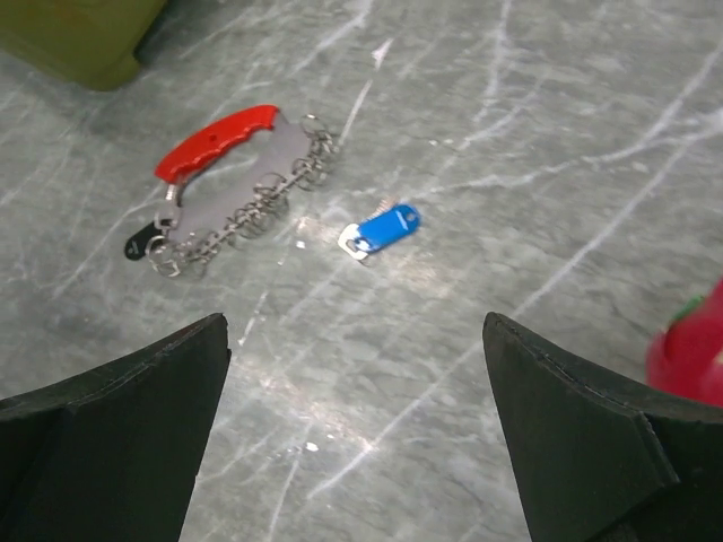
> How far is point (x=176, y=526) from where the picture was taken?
11.1 cm
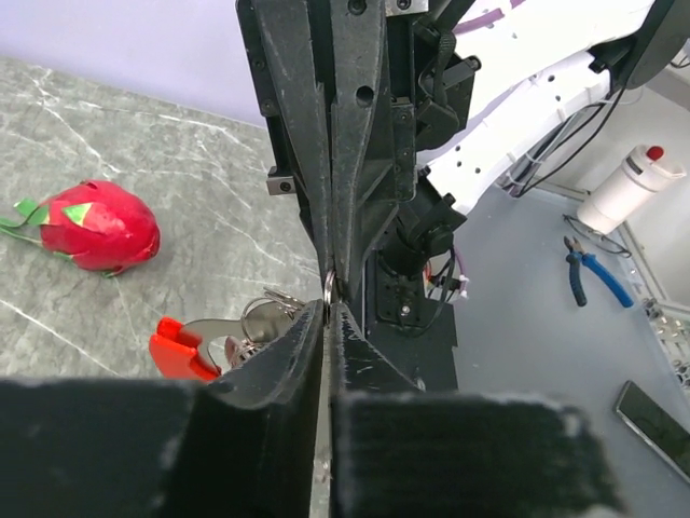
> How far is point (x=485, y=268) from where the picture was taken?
65.6 cm
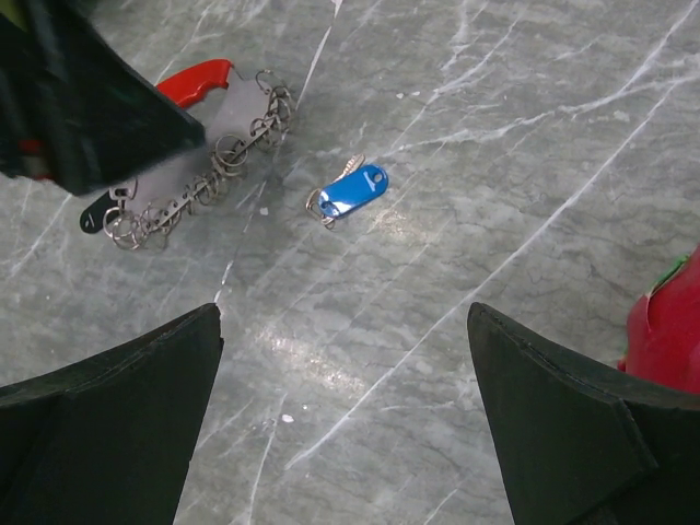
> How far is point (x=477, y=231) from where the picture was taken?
26.3 cm
